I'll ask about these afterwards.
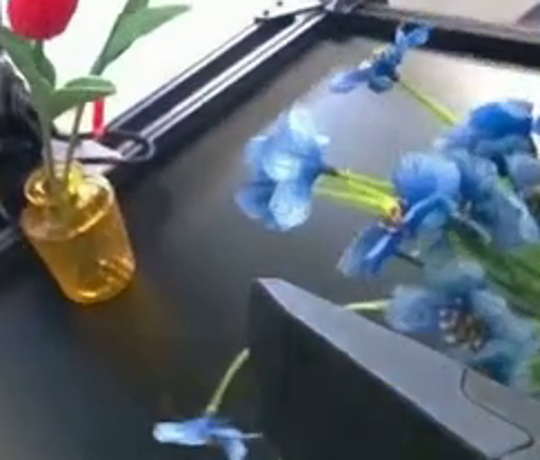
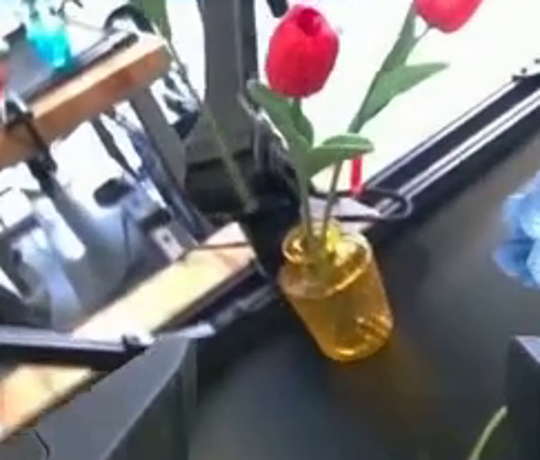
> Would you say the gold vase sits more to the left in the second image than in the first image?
no
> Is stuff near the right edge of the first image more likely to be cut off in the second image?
yes
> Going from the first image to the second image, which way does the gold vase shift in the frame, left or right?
right
